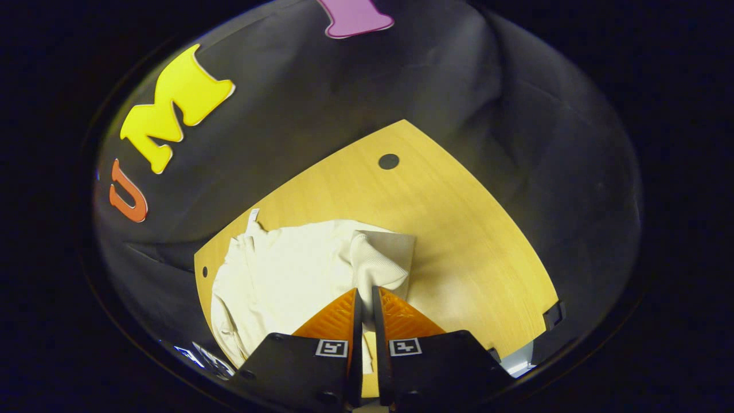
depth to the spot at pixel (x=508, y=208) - 66.9 centimeters.
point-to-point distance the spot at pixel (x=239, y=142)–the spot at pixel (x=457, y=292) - 61.1 centimeters.
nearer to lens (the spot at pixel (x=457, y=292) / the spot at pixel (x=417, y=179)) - The spot at pixel (x=457, y=292).
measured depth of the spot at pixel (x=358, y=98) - 39.2 centimeters.
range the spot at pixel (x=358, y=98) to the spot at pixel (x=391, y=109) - 11.5 centimeters.
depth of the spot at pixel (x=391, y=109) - 45.8 centimeters.
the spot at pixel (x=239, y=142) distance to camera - 34.8 centimeters.
